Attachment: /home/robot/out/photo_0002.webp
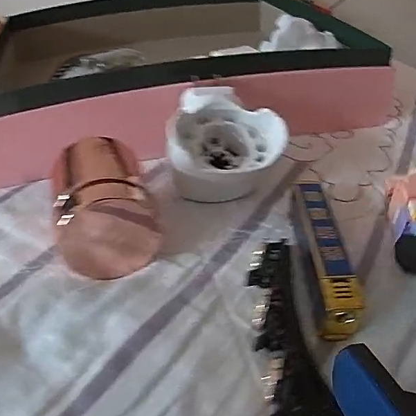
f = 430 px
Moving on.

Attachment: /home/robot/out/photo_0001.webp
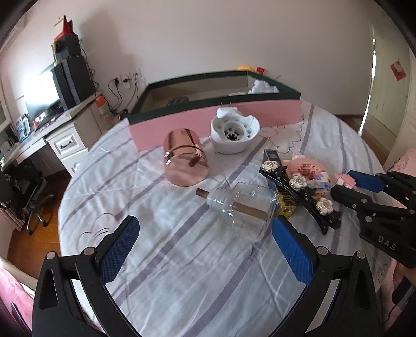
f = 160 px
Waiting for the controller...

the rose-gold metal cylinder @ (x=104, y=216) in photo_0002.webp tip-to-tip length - 6.7 centimeters
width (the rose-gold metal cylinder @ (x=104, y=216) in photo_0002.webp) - 4.2 centimeters
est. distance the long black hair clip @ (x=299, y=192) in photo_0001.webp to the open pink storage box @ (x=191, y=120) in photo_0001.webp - 16.5 centimeters
